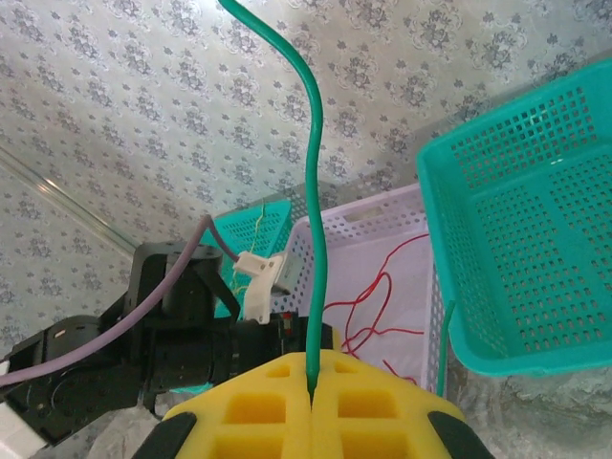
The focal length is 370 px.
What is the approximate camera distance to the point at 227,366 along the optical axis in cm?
31.6

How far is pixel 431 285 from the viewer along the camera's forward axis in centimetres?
40.9

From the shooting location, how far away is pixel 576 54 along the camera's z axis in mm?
470

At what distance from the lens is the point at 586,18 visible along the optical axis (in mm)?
441

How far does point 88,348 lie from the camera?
24.7 cm

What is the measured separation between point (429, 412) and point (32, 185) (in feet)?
3.25

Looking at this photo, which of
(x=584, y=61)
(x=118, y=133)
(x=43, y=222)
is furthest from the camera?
(x=43, y=222)

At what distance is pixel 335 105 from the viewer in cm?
58.3

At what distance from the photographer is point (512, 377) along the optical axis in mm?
380

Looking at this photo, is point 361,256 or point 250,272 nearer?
point 250,272

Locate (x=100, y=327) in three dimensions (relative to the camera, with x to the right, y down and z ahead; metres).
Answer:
(-0.166, 0.078, 0.298)

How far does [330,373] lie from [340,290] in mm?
525

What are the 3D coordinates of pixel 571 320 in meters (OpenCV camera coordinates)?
(0.271, 0.093, 0.380)

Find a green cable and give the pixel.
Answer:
(313, 191)

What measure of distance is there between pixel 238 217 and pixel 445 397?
50.2 cm

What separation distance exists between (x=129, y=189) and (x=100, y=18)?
0.36m

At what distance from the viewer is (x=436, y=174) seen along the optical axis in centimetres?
52.6

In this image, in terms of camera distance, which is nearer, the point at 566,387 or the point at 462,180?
the point at 566,387
